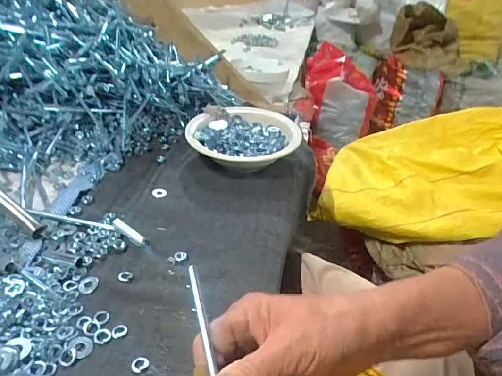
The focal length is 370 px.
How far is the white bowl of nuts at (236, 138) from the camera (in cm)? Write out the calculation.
Edge pixels: (184, 128), (301, 142)
Actual size ≈ 18.6 cm
Apparent size = sqrt((301 - 184)^2 + (142 - 128)^2) = 118 px
Depth = focal length * actual size / apparent size = 370 * 18.6 / 118 = 58.3 cm
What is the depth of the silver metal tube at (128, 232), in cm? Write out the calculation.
Edge pixels: (113, 220), (144, 244)
Actual size ≈ 4.4 cm
Apparent size = sqrt((144 - 113)^2 + (244 - 220)^2) = 39 px
Depth = focal length * actual size / apparent size = 370 * 4.4 / 39 = 41.7 cm
